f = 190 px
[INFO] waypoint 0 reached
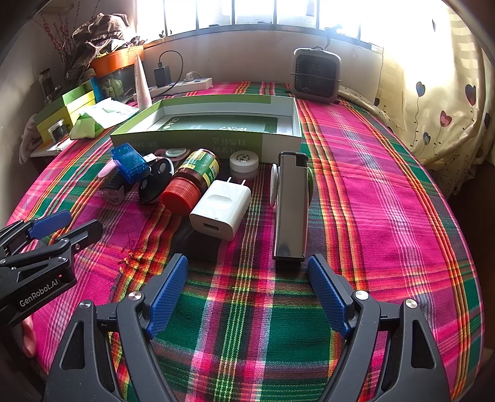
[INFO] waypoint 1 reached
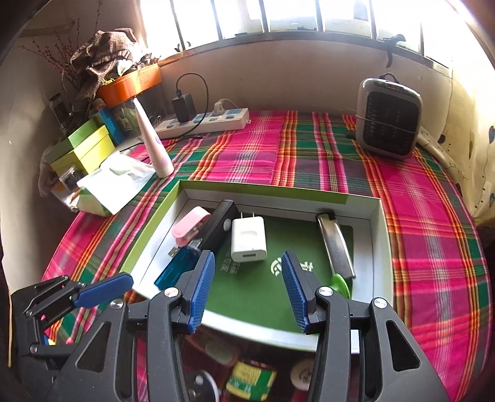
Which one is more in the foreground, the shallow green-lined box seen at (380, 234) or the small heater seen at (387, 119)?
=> shallow green-lined box
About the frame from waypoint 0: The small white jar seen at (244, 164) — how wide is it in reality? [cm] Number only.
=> 2.6
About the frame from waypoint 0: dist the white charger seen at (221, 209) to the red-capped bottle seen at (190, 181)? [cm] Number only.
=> 3.4
